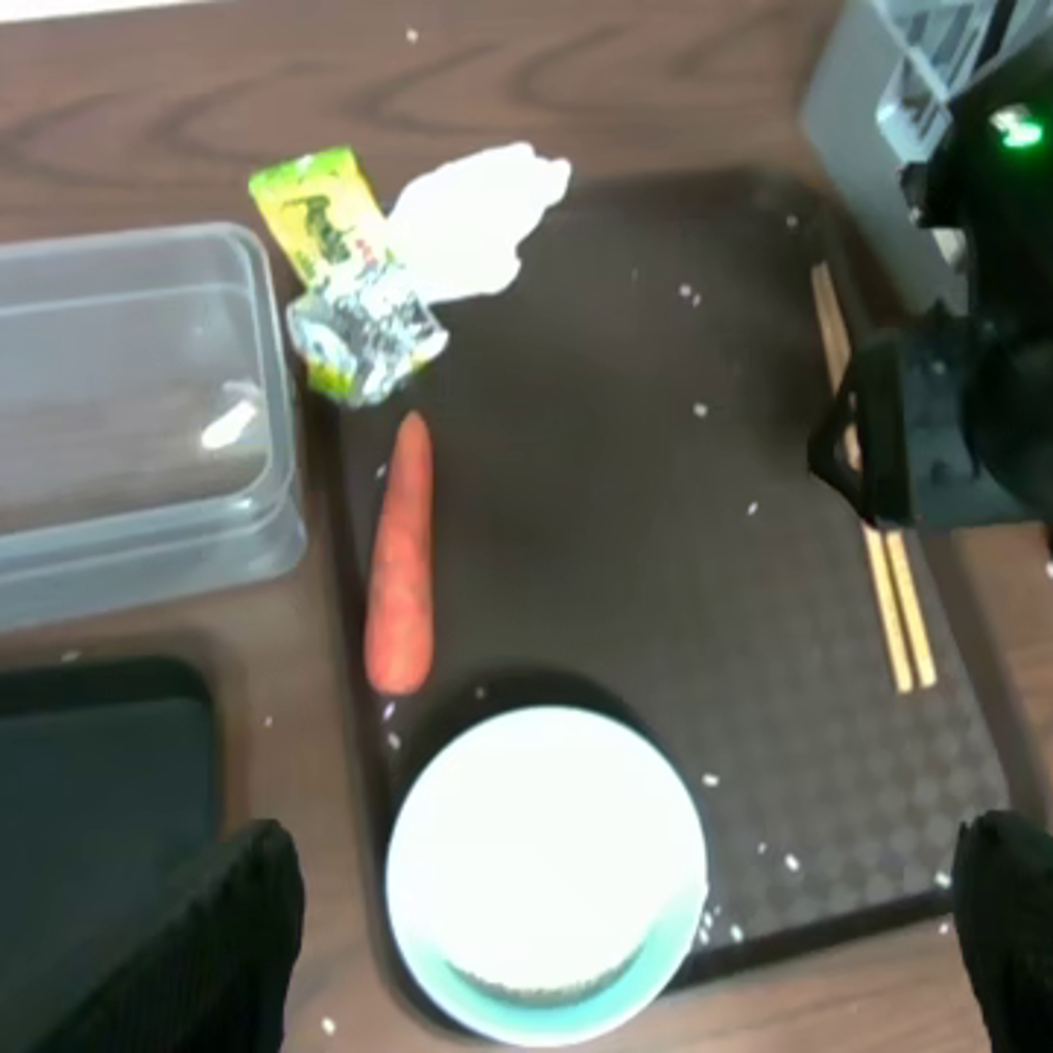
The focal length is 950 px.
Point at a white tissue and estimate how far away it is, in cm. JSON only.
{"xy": [469, 206], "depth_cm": 49.8}
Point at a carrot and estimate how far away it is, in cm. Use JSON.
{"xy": [399, 630], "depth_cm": 40.5}
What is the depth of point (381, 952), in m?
0.383
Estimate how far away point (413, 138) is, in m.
0.544
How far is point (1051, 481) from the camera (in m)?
0.268
